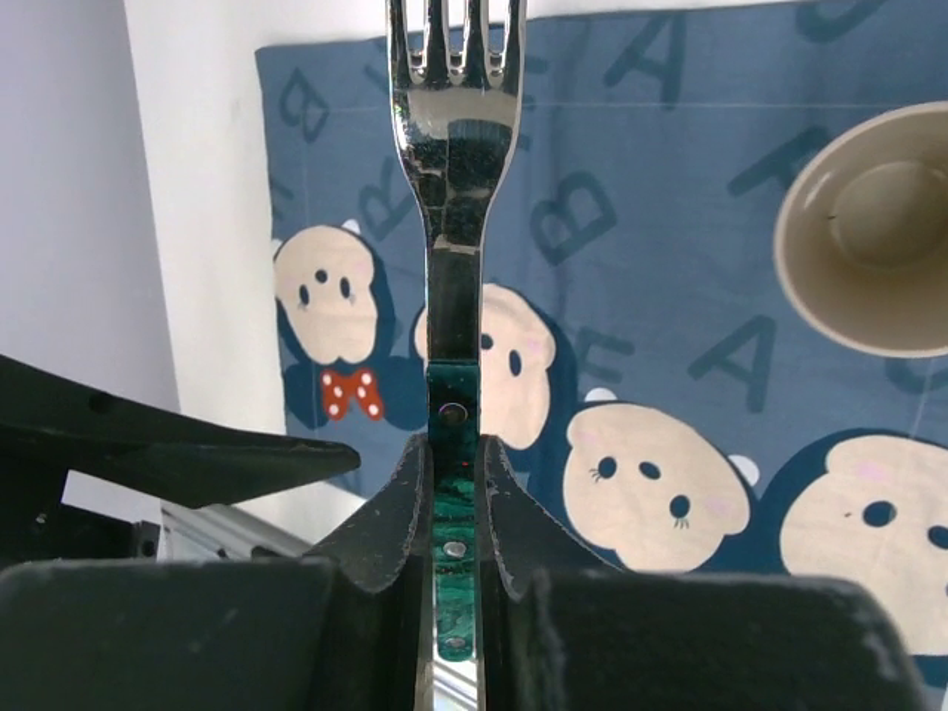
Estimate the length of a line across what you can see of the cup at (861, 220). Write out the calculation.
Physical span ≈ 8.1 cm
Endpoints: (861, 125), (861, 350)
Span in the image = 350 − 125 = 225 px
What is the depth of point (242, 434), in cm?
19.0
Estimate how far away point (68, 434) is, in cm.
16.7
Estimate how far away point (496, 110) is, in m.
0.109
